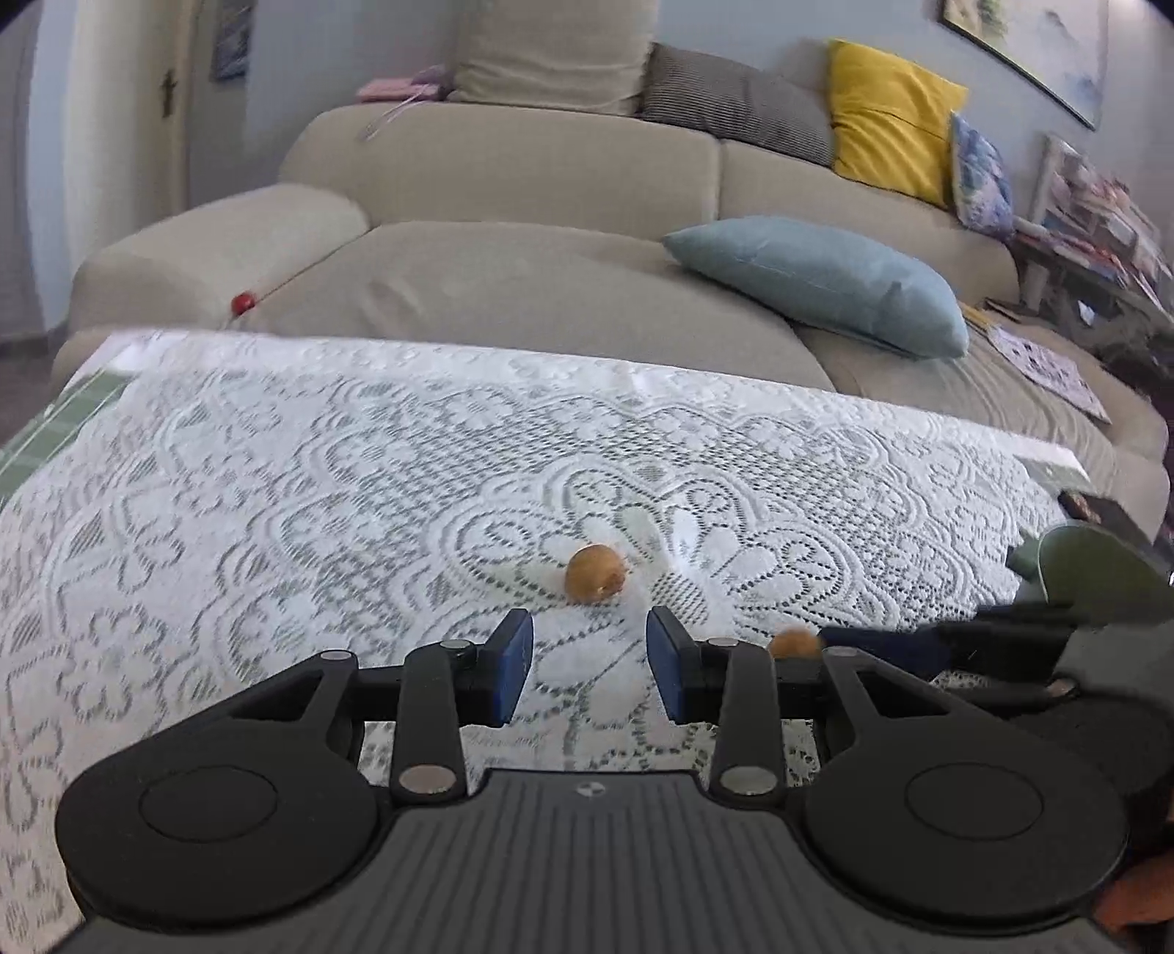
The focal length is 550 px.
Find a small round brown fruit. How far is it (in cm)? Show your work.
Location: (596, 571)
Edges: (566, 574), (625, 574)
Apparent size = 625 - 566 = 59 px
Real size ≈ 2.7 cm
Depth = focal length * real size / apparent size = 550 * 2.7 / 59 = 25.2 cm
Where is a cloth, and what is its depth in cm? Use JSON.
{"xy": [266, 505], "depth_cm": 26.8}
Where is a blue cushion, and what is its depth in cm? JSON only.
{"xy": [833, 279], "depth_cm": 64.2}
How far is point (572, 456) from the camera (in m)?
0.35
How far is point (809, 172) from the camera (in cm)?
105.5
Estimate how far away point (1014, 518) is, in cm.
37.4
